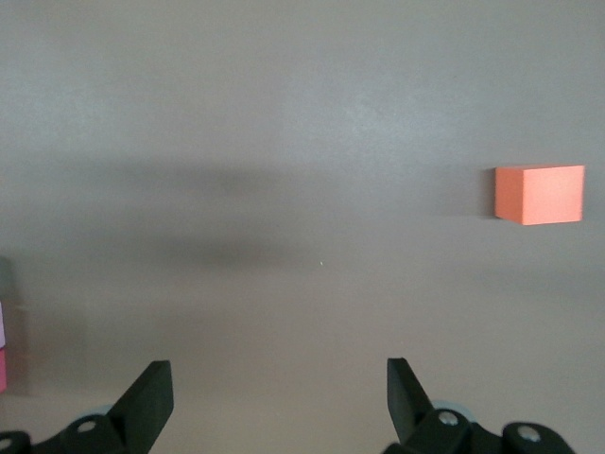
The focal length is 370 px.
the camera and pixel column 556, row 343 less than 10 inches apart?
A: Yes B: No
B: No

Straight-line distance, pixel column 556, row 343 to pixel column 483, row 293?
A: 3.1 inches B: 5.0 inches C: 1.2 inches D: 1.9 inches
B: 5.0 inches

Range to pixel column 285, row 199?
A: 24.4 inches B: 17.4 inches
B: 17.4 inches

